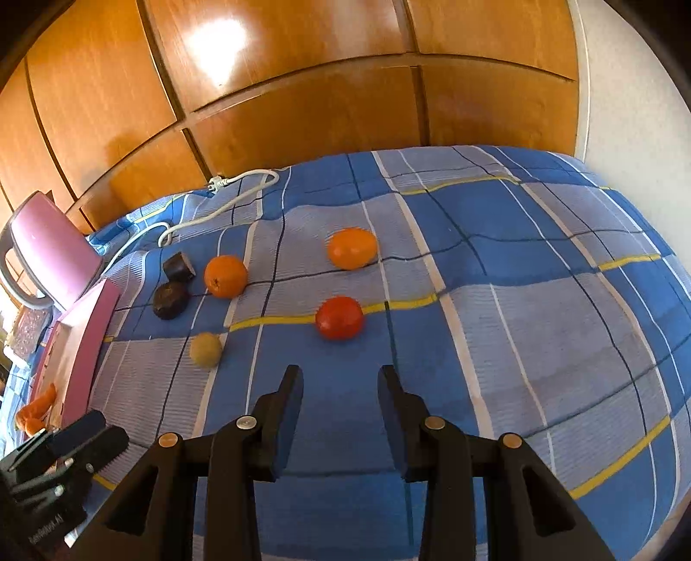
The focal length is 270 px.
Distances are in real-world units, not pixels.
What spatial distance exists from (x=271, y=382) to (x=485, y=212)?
0.794 ft

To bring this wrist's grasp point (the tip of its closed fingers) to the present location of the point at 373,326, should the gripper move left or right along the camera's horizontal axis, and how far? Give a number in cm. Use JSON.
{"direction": "right", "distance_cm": 2.1}

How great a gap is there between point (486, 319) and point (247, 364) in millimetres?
165

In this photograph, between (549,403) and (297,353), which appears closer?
(549,403)

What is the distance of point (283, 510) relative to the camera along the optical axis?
4.06 inches

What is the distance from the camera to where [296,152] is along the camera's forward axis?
1.291 ft

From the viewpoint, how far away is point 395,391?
0.317ft

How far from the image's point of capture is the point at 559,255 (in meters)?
0.17

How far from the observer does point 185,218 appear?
37.5 centimetres

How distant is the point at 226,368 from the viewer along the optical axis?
0.17 meters

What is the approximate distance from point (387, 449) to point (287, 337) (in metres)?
0.10

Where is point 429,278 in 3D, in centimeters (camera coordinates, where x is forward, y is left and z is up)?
(19.0, -6.7, 1.7)

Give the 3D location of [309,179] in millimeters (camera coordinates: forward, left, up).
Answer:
(342, 42, 169)

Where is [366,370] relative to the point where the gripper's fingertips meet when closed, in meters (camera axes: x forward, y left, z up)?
(0.024, -0.015, -0.005)

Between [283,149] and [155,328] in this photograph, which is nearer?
[155,328]

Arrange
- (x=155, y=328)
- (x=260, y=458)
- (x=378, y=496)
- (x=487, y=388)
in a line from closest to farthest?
(x=260, y=458) < (x=378, y=496) < (x=487, y=388) < (x=155, y=328)

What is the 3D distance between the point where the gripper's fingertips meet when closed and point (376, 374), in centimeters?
3.0

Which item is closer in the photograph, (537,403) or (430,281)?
(537,403)

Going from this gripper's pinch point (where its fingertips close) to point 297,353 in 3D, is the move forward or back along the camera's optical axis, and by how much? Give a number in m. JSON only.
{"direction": "forward", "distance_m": 0.044}

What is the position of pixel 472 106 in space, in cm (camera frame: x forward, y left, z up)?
(32.4, -23.1, 33.6)

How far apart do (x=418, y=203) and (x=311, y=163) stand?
0.671 ft

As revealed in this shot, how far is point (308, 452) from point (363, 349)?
0.235ft

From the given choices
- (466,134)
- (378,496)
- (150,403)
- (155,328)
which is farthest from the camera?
(466,134)

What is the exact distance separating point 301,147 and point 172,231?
24.8cm

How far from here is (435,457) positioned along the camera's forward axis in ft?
0.21

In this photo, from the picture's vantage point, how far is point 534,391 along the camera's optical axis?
0.376 feet

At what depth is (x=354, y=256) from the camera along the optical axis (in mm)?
202
